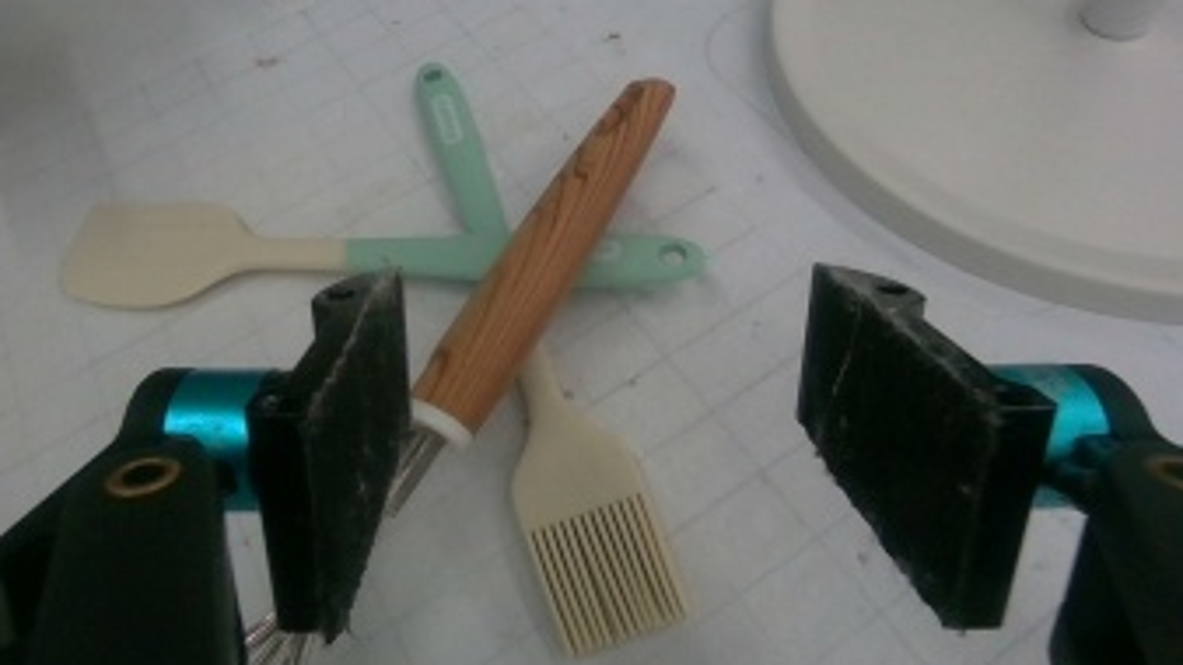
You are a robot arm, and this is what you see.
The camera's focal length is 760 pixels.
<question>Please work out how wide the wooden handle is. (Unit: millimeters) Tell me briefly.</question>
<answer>Somewhere near 18 millimetres.</answer>
